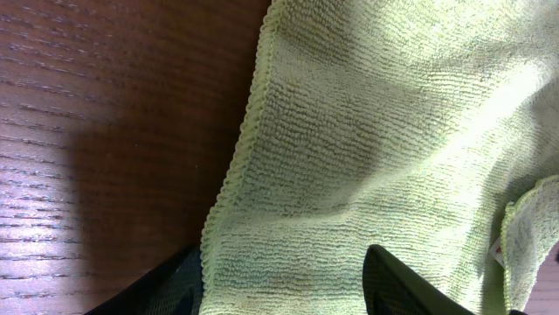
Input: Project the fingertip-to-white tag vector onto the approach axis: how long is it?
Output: Still 6.7 cm.
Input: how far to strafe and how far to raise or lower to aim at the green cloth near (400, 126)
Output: Slide 5.3 cm to the right and 3.0 cm up.
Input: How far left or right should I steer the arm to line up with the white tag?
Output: About 14.0 cm to the right, I think.
